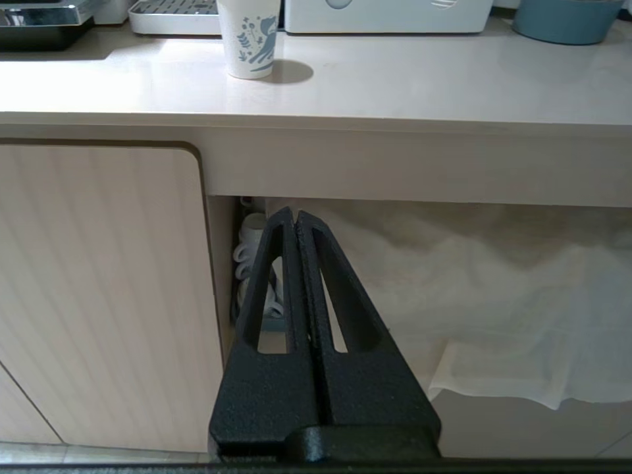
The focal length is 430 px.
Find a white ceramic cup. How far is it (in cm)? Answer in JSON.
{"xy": [241, 24], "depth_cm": 44.0}
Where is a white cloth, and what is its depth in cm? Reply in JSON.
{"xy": [525, 291], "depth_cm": 70.3}
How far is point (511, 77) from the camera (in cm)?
49.2
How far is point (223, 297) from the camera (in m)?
0.689
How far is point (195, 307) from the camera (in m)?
0.620
